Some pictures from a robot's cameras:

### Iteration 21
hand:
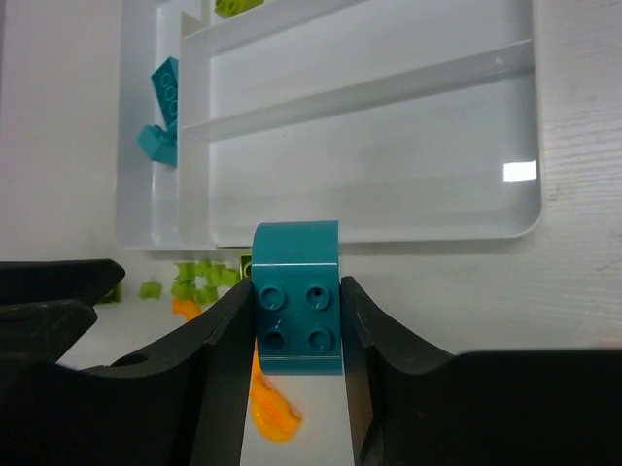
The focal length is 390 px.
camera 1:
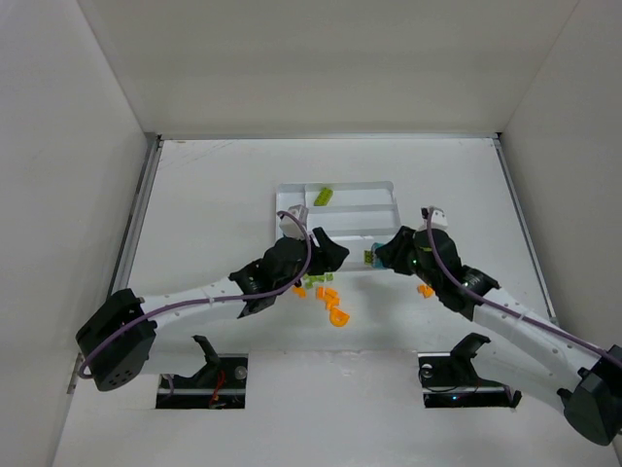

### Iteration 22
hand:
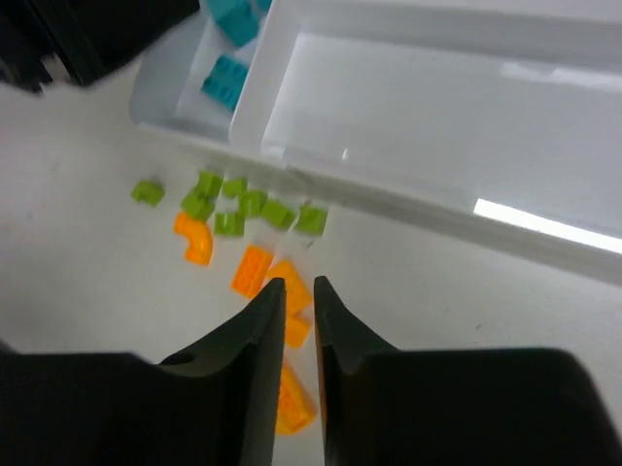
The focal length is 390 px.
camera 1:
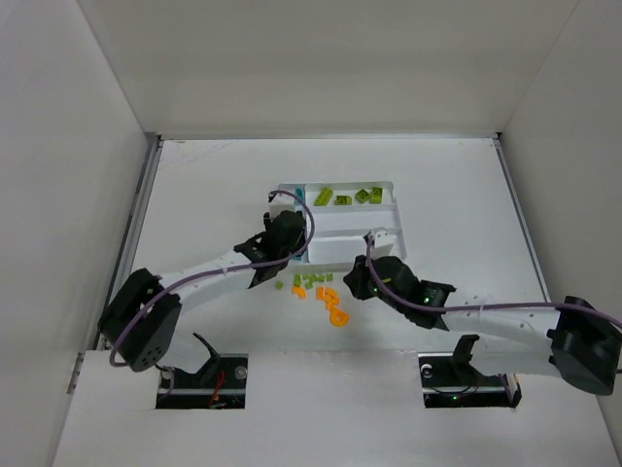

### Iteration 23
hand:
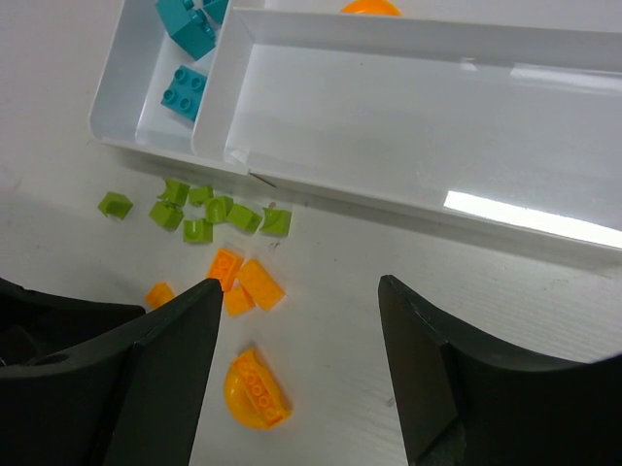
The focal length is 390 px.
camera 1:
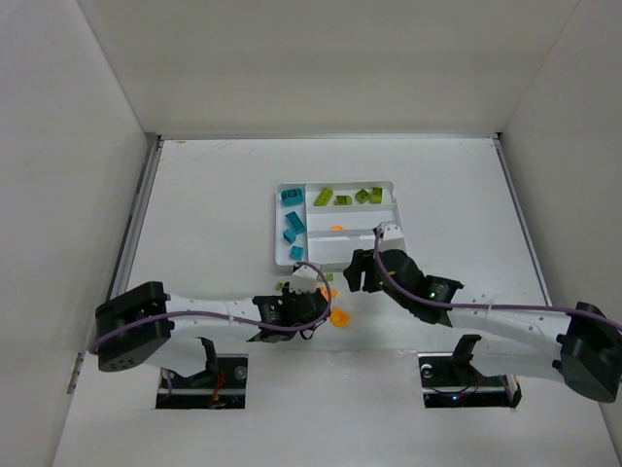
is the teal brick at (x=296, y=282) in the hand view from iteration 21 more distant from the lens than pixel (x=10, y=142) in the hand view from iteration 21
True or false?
false
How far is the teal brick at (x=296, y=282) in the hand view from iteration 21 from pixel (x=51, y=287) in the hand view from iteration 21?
roughly 0.153 meters
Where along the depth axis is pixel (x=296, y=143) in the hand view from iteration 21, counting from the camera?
roughly 0.304 meters
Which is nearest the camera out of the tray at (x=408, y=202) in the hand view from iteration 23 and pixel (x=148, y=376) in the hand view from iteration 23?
pixel (x=148, y=376) in the hand view from iteration 23
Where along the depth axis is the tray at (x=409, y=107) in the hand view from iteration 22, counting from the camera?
roughly 0.230 meters
